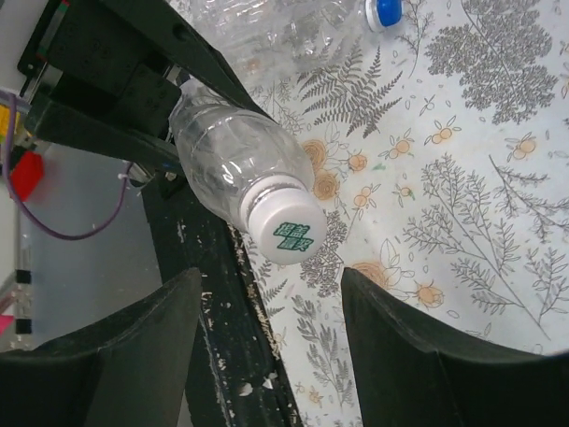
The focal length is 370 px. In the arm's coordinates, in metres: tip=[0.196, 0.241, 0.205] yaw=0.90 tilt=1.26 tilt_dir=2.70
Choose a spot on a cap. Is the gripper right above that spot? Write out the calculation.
Cap: at (289, 230)
Where the gripper would land: (409, 310)
Offset right in the picture: about 0.013 m (measured in the arm's xy plane; from this camera angle, the point appears left of the landing spot)
Offset up in the picture: about 0.016 m
Picture right, in the arm's axes = (cos(yaw), sin(yaw)) = (cos(0.90), sin(0.90)) = (0.622, 0.783)
Picture up, in the arm's axes = (-sin(yaw), cos(yaw)) = (-0.783, 0.622)
Move = offset right * picture right + offset up * picture up = 0.013 * (0.622, 0.783) + 0.016 * (-0.783, 0.622) = (-0.004, 0.020) m
New position = tip + move = (0.196, 0.241) + (-0.004, 0.020) = (0.192, 0.261) m
Length of the move = sqrt((-0.004)^2 + 0.020^2) = 0.02040 m
Lined up (within 0.02 m)? 0.02040 >= 0.02, so no
